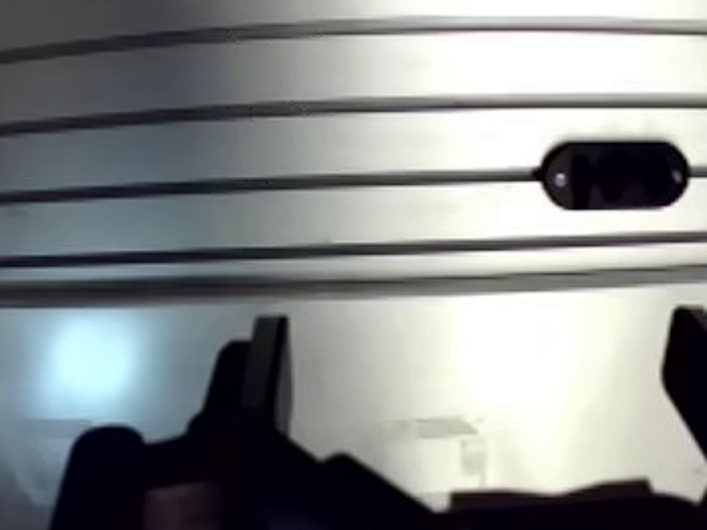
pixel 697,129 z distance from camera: 48.5 centimetres.
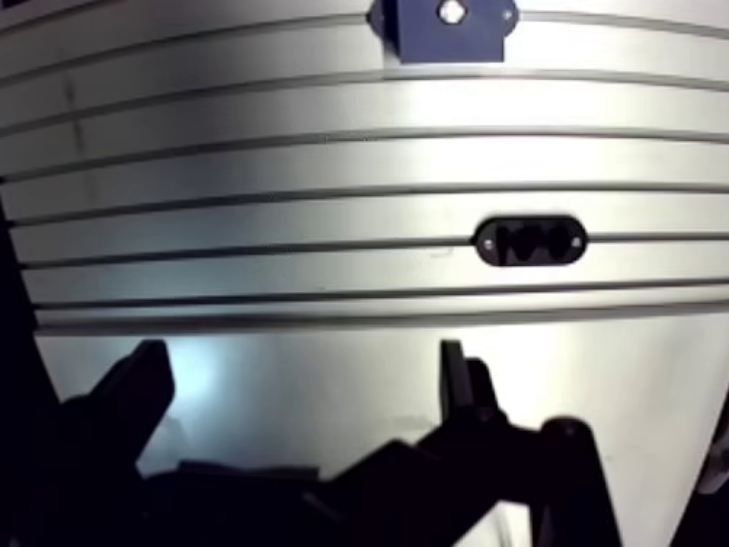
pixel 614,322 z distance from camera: 50.7 centimetres.
